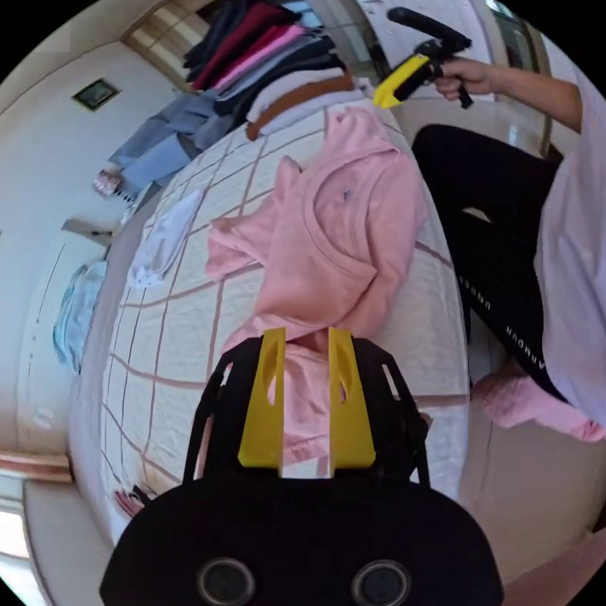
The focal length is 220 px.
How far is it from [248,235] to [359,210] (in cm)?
19.1

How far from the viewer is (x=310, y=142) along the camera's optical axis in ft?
1.73

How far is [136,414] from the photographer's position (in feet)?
1.54

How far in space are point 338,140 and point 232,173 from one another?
1.505ft

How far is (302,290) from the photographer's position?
280mm

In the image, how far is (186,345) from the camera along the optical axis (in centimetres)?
44.0

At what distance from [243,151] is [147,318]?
2.309 ft

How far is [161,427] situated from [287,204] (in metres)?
0.55

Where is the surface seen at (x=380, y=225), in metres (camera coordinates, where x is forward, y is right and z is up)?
(0.281, 0.104, 0.106)

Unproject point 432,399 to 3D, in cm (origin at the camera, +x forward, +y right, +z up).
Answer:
(22.4, 16.1, -11.3)

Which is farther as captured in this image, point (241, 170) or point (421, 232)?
point (241, 170)

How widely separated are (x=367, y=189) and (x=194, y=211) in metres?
0.61

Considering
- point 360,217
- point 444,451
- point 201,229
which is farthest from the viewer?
point 201,229

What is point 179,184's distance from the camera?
3.282ft

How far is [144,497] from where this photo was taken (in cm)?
31.1

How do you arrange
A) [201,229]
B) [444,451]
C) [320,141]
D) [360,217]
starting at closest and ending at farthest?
[444,451]
[360,217]
[320,141]
[201,229]

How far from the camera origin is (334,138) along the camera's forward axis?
0.37 meters

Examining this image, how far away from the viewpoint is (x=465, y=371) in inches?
10.03

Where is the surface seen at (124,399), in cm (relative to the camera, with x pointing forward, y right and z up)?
(53.6, -60.7, -30.3)

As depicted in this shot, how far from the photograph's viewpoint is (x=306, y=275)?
28.5 cm

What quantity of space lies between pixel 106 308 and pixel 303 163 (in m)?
1.34

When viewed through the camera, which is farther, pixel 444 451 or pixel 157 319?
pixel 157 319

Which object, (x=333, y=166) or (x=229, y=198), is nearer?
(x=333, y=166)
